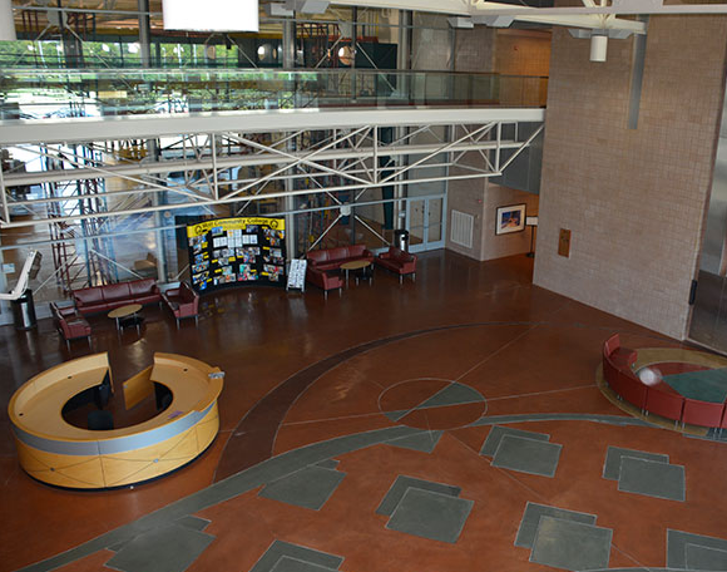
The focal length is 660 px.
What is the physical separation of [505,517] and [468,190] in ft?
41.1

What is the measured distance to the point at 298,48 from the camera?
16.5 m

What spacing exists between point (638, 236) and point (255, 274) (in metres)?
9.43

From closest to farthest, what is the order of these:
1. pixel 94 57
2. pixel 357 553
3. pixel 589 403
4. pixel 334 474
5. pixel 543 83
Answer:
pixel 357 553 < pixel 334 474 < pixel 589 403 < pixel 94 57 < pixel 543 83

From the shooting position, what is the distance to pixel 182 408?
1000cm

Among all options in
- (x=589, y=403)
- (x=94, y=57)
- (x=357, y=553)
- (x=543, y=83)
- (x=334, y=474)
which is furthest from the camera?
(x=543, y=83)

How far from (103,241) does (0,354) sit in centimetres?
362

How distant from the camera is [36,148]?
1488 cm

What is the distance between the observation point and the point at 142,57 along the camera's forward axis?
48.8 feet

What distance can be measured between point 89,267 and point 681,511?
526 inches

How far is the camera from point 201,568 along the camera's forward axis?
7905 mm

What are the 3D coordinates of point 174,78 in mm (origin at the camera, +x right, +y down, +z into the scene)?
(-3401, -3741, 11876)

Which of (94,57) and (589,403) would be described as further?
(94,57)

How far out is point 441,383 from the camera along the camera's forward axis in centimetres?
1233

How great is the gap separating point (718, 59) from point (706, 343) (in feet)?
18.6

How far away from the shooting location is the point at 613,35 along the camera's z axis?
13.1 metres

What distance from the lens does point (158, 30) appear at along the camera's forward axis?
15.0 metres

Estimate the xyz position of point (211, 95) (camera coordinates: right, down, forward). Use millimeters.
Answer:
(-2802, -3494, 12118)

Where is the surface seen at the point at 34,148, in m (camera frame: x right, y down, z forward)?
(-7.37, -3.07, 14.75)

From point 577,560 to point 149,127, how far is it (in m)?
9.19

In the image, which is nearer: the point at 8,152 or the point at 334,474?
the point at 334,474

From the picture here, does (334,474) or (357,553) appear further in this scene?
(334,474)

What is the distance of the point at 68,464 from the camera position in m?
9.05
